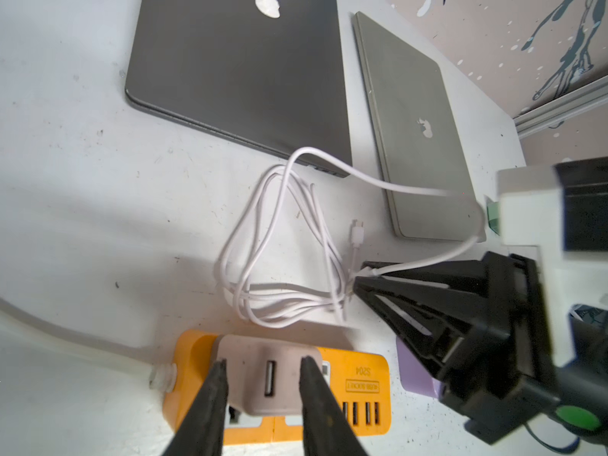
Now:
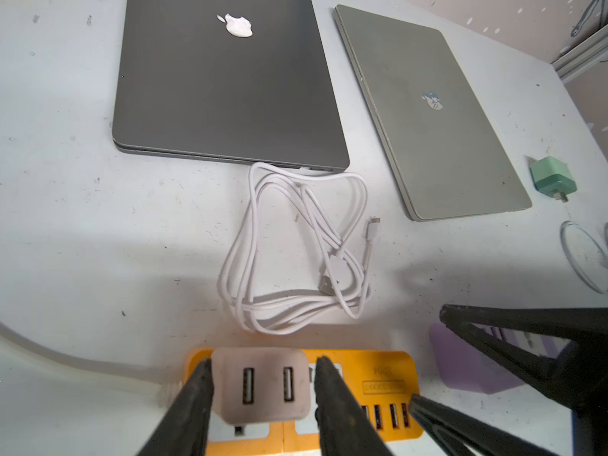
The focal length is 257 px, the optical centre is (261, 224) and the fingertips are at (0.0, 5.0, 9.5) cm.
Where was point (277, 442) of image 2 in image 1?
[267, 431]
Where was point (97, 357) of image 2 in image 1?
[86, 329]
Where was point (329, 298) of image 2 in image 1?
[320, 298]
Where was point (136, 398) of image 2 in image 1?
[125, 377]
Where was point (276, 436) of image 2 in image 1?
[267, 426]
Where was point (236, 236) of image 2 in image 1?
[239, 222]
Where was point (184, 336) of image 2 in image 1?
[178, 317]
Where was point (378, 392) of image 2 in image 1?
[358, 391]
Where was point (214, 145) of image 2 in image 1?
[229, 124]
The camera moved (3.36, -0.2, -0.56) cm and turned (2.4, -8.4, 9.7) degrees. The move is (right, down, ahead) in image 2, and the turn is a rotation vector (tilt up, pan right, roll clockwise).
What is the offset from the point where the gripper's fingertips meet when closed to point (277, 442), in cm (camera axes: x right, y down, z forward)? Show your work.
In image 1: (267, 431)
Lens distortion: small
Corrected for the turn = (267, 431) rotated by (-2.4, 8.4, -9.7) degrees = (344, 447)
Parallax in x = 344 - 277 = 67 px
Pixels from centre = 344 - 261 = 83 px
Depth = (focal length * move right - pixels from centre * move ahead) / parallax = (257 * 3.36 - 83 * (-0.56)) / 67 = (863.52 - (-46.48)) / 67 = 910 / 67 = 13.6 cm
Right of the camera ~ 0.9 cm
Down from the camera ~ 10.8 cm
Offset = (right, down, depth) - fingertips = (0.9, 10.8, 13.6) - (0.0, 5.0, 9.5) = (0.9, 5.8, 4.1) cm
Between the fingers? no
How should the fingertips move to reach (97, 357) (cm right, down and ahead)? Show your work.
In image 1: (86, 329)
Lens distortion: small
Corrected for the turn = (86, 329) rotated by (-2.4, 8.4, -9.7) degrees = (153, 356)
Parallax in x = 153 - 97 = 56 px
Pixels from centre = 153 - 261 = -108 px
Depth = (focal length * move right - pixels from centre * move ahead) / parallax = (257 * 3.36 - (-108) * (-0.56)) / 56 = (863.52 - 60.48) / 56 = 803.04 / 56 = 14.3 cm
Right of the camera ~ -9.1 cm
Down from the camera ~ 7.0 cm
Offset = (right, down, depth) - fingertips = (-9.1, 7.0, 14.3) - (0.0, 5.0, 9.5) = (-9.1, 2.0, 4.8) cm
Between the fingers? no
